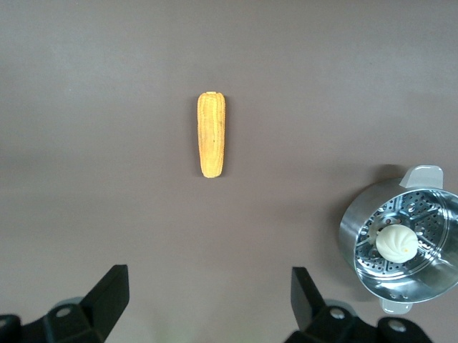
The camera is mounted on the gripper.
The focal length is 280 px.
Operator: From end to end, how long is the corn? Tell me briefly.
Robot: Somewhere around 6.1 inches.
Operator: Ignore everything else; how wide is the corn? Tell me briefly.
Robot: I'd put it at 1.8 inches.
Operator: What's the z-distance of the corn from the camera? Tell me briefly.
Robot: About 18.9 inches.
